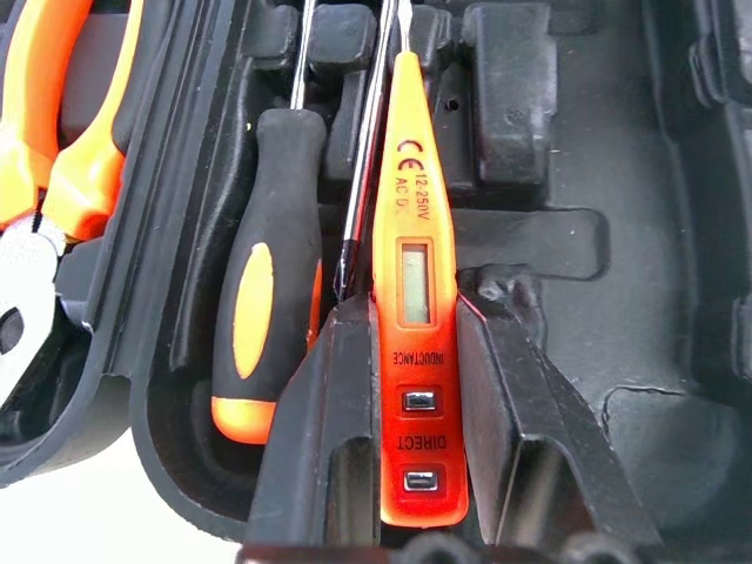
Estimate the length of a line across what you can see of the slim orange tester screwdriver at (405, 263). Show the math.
Actual span: about 1.7 cm
Edges: (372, 265), (454, 262)
Apparent span = sqrt((454 - 372)^2 + (265 - 262)^2) = 82 px
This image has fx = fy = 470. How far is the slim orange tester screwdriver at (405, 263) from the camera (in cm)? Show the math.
Depth = focal length * actual span / apparent span = 470 * 1.7 / 82 = 9.7 cm
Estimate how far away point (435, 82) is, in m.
0.125
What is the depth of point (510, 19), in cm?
12.0
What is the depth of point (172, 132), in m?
0.122
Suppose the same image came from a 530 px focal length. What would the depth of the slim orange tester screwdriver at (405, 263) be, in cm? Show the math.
Depth = focal length * actual span / apparent span = 530 * 1.7 / 82 = 11.0 cm
